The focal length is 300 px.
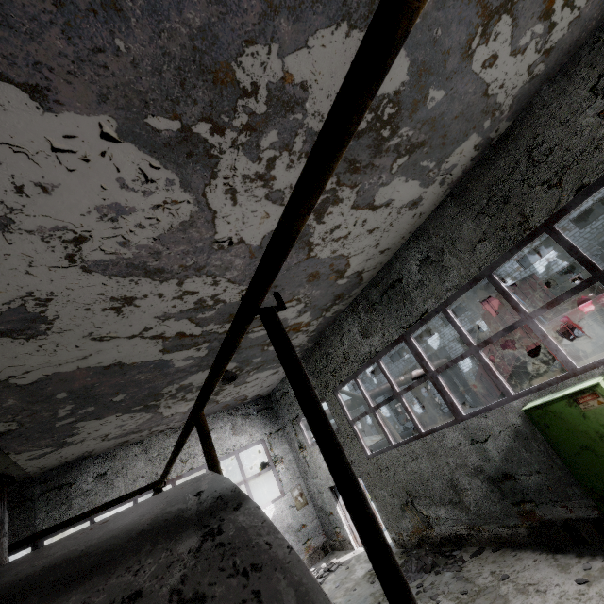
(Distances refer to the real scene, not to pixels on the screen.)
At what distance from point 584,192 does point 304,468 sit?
13244 millimetres

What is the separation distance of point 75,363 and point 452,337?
3276cm

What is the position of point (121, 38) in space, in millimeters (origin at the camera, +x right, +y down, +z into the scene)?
(-1479, -2158, 2471)

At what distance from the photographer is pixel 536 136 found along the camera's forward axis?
542cm

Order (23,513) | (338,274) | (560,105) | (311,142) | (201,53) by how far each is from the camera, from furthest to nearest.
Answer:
1. (23,513)
2. (338,274)
3. (560,105)
4. (311,142)
5. (201,53)

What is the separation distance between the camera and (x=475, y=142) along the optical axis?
18.6 feet

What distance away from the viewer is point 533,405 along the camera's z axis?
557 centimetres

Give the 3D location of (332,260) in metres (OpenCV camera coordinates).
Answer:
(0.71, -0.95, 7.00)

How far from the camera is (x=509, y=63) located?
14.7 ft

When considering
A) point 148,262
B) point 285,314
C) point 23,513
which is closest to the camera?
point 148,262

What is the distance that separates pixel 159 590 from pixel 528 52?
275 inches

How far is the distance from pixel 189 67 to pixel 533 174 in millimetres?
5942

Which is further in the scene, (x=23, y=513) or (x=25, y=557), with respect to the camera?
(x=23, y=513)

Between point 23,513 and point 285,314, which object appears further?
point 23,513

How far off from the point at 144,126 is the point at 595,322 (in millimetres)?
34008

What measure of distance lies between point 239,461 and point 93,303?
423 inches

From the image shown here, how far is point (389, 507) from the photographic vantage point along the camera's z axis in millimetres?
9508

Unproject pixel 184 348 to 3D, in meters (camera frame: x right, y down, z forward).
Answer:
(-2.85, 1.13, 7.34)

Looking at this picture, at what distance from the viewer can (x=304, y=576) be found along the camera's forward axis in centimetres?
104

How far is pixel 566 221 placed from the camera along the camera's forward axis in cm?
2314

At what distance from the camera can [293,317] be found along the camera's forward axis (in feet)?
28.6

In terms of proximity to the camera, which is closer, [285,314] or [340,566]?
[285,314]

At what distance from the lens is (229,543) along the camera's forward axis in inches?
46.7
